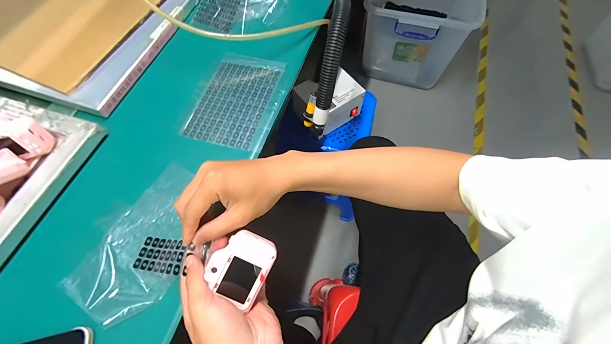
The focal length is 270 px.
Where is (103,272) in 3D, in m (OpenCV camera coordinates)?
(-0.235, 0.118, 0.315)

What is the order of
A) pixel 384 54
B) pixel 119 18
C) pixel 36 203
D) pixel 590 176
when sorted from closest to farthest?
pixel 590 176 → pixel 36 203 → pixel 119 18 → pixel 384 54

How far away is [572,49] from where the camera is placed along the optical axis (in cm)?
163.9

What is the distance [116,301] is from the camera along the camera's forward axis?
300mm

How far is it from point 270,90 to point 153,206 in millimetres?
244

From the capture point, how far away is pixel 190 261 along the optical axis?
11.36 inches

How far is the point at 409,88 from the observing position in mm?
1463

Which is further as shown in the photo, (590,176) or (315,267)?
(315,267)

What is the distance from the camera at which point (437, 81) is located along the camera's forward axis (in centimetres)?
136.9

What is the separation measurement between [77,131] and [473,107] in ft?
5.30

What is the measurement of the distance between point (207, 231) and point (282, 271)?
818 millimetres

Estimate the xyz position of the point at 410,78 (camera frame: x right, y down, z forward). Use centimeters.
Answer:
(54.7, -48.9, 140.9)

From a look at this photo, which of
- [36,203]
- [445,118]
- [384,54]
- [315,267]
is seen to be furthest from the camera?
[445,118]

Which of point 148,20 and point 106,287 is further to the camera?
point 148,20

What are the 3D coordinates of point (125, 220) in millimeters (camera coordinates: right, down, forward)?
(-231, 63, 345)

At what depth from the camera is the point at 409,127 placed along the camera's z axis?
63.53 inches

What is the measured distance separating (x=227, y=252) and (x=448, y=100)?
1.50 meters

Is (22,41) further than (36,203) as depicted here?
Yes

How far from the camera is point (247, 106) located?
0.42 m

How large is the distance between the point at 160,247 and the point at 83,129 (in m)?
0.21

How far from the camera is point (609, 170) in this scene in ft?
0.80

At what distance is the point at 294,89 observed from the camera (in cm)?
72.6

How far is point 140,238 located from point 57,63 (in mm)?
445
